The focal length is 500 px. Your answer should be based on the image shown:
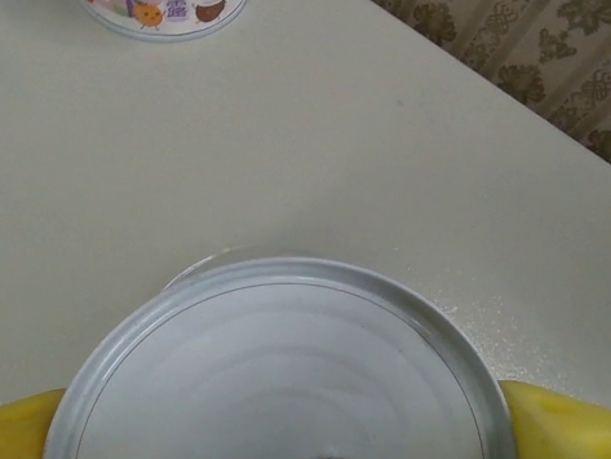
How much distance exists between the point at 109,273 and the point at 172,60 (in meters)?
0.09

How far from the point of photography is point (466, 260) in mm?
182

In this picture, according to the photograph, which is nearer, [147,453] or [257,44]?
[147,453]

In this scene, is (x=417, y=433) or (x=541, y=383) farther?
(x=541, y=383)

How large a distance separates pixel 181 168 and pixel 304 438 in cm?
11.8

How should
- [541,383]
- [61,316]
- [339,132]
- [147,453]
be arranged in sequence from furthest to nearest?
[339,132], [541,383], [61,316], [147,453]

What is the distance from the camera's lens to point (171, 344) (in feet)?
0.26

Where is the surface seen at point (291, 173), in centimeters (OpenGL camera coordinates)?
(-0.5, 2.0, -18.3)

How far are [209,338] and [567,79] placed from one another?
67.0 cm

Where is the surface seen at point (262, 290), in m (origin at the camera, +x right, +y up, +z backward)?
(-0.007, -0.010, -0.084)

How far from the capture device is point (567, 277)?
0.19 metres

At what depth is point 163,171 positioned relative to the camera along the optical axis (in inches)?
6.86

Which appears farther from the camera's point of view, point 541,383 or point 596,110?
point 596,110

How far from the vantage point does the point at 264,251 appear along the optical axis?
0.554 ft

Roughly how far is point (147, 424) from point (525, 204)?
165 mm

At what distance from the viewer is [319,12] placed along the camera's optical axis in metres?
0.22

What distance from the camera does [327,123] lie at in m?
0.20

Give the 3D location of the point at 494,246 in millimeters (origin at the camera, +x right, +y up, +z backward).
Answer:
(68, -6, -186)

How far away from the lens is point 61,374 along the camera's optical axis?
0.14 metres

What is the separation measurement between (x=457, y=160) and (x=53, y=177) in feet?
0.49

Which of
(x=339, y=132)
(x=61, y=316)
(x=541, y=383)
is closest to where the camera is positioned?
(x=61, y=316)

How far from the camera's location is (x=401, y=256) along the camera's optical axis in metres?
0.18

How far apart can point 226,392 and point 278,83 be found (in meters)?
0.14
